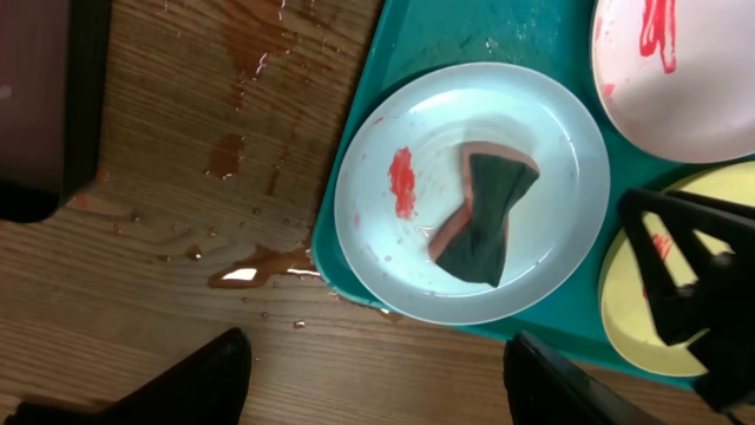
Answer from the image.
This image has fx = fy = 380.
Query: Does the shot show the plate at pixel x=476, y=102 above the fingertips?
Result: Yes
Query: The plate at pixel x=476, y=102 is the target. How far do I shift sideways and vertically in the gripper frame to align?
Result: 6.4 centimetres right; 2.8 centimetres up
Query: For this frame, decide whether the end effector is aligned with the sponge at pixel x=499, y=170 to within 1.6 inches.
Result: No
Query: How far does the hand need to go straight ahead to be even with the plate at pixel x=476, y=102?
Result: 18.6 centimetres
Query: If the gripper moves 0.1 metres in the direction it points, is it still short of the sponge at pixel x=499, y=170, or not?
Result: Yes
